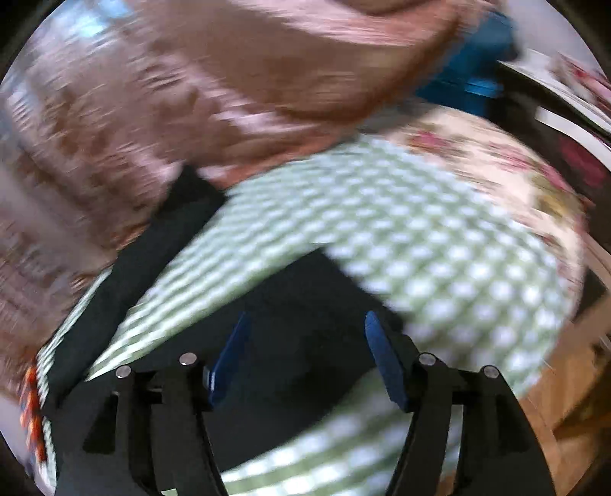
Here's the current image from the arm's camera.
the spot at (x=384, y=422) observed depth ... 0.150 m
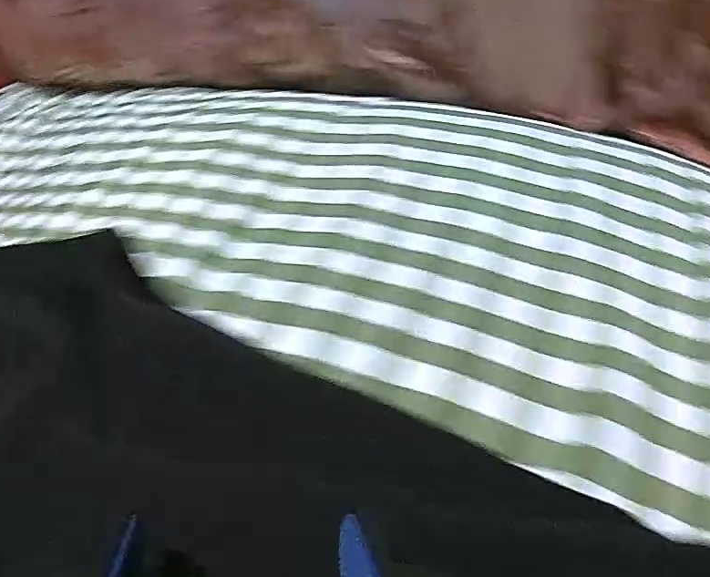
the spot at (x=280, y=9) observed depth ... 0.411 m
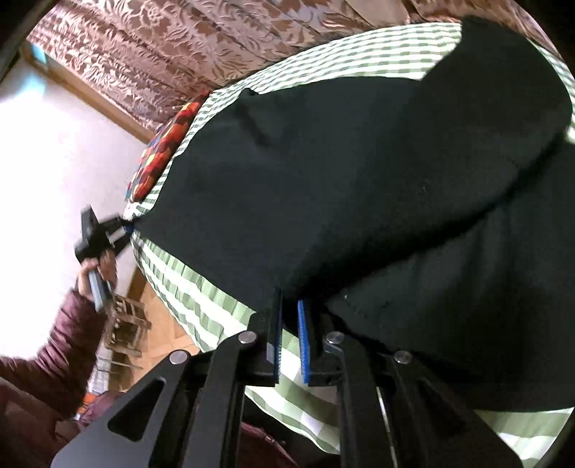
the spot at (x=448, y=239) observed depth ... 0.092 m
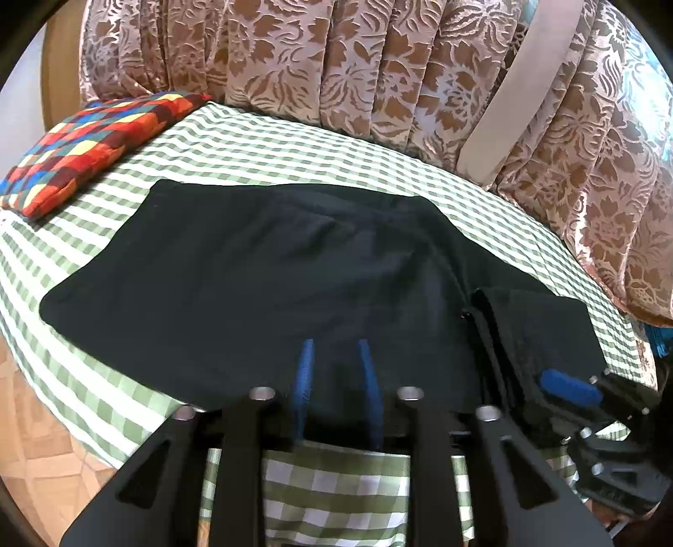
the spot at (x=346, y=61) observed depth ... 0.339 m
